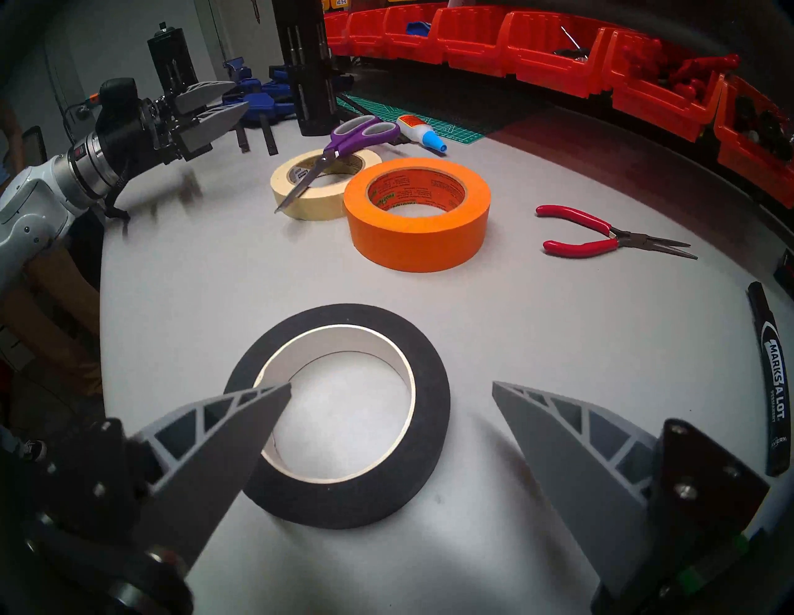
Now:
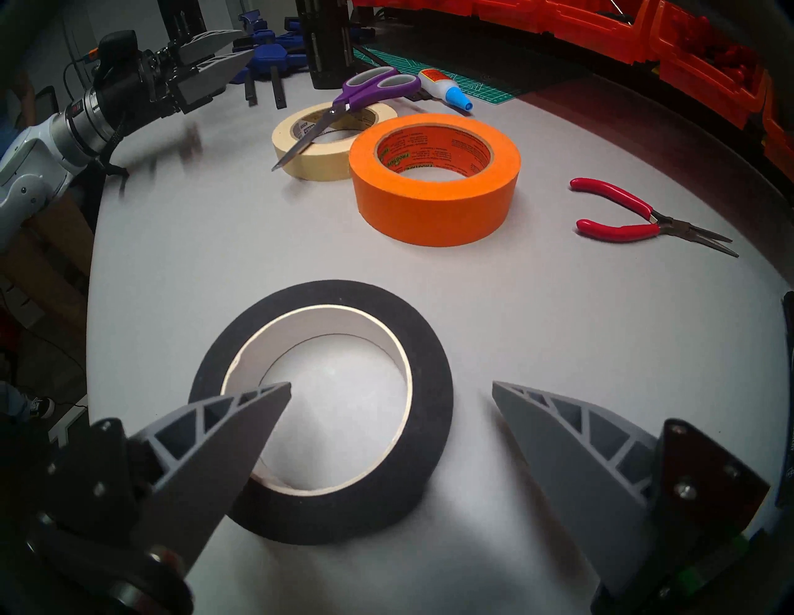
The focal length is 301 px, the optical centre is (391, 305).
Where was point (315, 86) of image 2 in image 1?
[303, 133]
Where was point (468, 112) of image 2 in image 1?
[443, 153]
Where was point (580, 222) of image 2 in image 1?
[546, 243]
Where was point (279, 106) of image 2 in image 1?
[271, 152]
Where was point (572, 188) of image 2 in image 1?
[538, 214]
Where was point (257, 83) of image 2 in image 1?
[247, 131]
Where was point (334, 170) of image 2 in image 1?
[329, 210]
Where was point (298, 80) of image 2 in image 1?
[286, 127]
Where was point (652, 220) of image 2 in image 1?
[611, 235]
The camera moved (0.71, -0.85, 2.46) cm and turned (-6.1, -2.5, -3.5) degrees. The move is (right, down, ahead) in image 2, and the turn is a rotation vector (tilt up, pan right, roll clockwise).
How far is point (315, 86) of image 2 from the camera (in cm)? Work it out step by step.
Match in image 1: (303, 133)
Lens distortion: too large to triangulate
Depth ≈ 38.4 cm
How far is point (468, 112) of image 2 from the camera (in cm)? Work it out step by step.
Match in image 1: (443, 153)
Lens distortion: too large to triangulate
Depth ≈ 30.8 cm
